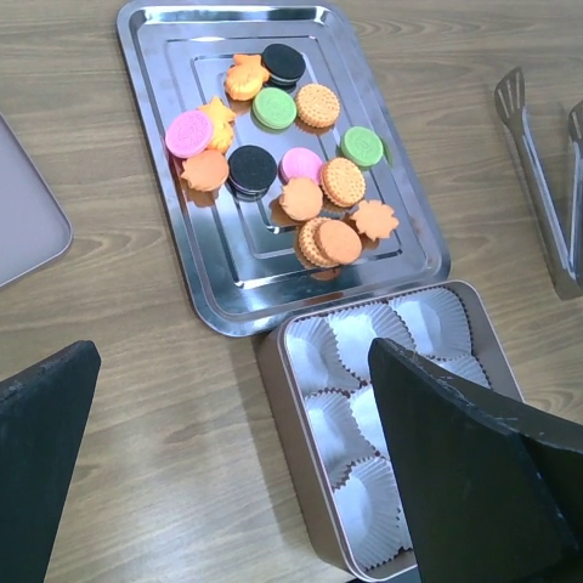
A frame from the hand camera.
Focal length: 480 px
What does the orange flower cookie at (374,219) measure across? 3.9 centimetres
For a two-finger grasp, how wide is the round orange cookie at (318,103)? 4.5 centimetres
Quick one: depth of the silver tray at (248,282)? 40.8 centimetres
